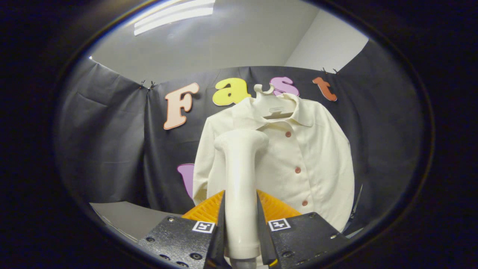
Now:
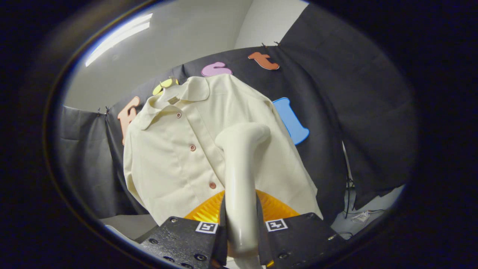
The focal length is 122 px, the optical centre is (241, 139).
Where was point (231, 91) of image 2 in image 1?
[328, 125]
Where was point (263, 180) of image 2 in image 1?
[333, 202]
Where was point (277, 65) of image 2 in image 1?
[335, 97]
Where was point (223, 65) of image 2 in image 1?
[291, 82]
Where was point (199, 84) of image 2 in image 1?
[303, 107]
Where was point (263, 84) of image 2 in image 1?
hidden
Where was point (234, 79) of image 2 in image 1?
[326, 111]
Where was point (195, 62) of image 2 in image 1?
[262, 70]
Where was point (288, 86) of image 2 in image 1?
[340, 120]
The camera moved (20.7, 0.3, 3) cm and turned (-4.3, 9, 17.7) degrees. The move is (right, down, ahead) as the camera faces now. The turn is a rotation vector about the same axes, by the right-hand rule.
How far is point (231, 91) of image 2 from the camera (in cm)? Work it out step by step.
In image 1: (328, 125)
Lens distortion: too large to triangulate
Estimated depth: about 30.1 cm
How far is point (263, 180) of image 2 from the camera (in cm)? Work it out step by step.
In image 1: (333, 202)
Lens distortion: too large to triangulate
Estimated depth: about 23.0 cm
